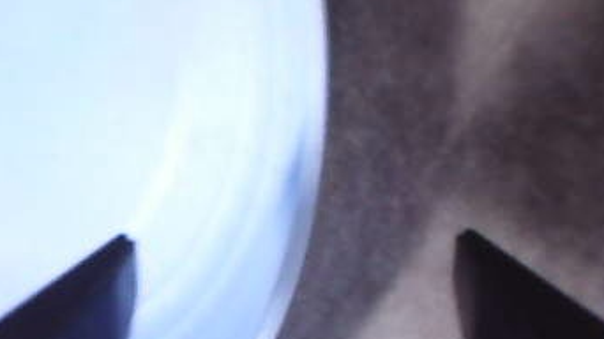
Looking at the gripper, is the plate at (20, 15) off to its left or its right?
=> Left, I think.
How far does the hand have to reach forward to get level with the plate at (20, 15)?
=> 2.5 in.
